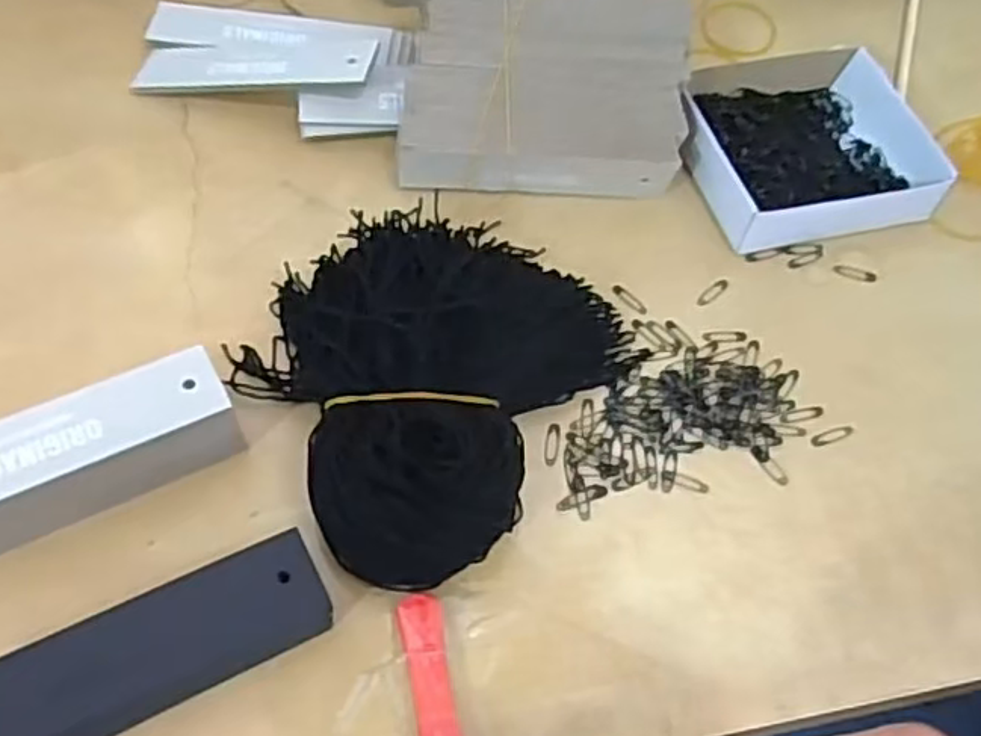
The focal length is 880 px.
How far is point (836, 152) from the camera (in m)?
0.42
